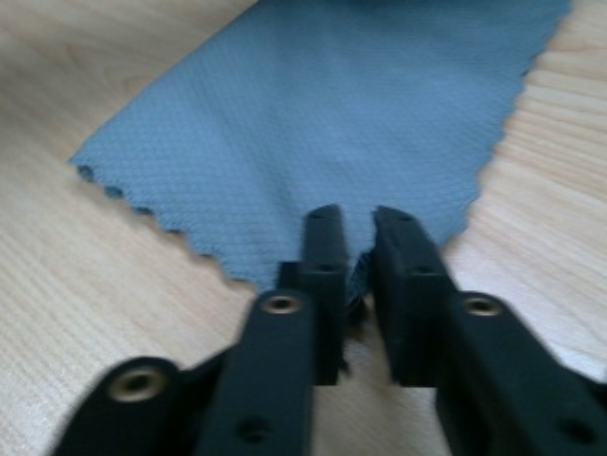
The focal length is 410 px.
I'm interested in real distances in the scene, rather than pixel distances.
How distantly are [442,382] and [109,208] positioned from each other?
116 millimetres

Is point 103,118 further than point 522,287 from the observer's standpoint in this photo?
Yes

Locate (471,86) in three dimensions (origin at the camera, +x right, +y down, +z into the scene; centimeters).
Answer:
(6.6, -5.6, 15.8)

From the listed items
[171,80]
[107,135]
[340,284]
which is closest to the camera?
[340,284]

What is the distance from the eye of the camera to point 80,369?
11.3 centimetres

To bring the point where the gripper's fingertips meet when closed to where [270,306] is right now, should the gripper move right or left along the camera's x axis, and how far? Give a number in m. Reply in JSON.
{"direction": "left", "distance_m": 0.020}

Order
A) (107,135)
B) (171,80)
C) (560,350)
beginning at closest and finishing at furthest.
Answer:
(560,350)
(107,135)
(171,80)

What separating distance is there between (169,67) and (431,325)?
0.542ft

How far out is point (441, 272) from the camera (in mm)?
73

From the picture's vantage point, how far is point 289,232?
4.54 inches

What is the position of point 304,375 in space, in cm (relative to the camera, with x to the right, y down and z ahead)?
(0.0, 2.0, 5.6)

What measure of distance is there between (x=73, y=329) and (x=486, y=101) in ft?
0.520

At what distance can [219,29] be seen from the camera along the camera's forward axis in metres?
0.199

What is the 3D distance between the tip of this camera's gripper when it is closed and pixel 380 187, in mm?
25

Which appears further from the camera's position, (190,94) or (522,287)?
(190,94)

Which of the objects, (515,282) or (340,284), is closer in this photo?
(340,284)

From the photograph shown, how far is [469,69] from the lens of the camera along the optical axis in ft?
0.540

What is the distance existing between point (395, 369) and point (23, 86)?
0.652ft

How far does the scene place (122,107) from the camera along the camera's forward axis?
172 millimetres

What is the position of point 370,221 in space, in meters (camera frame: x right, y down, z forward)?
(0.019, -0.002, 0.116)

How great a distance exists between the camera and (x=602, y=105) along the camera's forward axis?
150mm

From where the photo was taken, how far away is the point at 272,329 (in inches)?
2.53

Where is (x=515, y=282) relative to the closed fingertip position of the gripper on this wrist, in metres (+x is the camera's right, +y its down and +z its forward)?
(0.046, 0.009, 0.002)

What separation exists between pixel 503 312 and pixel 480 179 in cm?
8.1

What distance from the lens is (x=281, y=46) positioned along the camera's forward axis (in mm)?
180

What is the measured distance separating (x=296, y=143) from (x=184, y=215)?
4.7cm

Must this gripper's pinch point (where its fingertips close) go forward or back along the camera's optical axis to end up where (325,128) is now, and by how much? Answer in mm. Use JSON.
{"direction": "forward", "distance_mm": 38}
